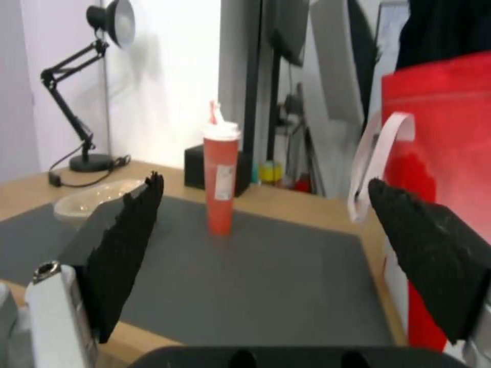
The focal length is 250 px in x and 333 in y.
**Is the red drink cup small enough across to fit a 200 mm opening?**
yes

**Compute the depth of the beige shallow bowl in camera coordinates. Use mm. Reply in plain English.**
Along the camera's viewing axis, the beige shallow bowl is 531 mm out.

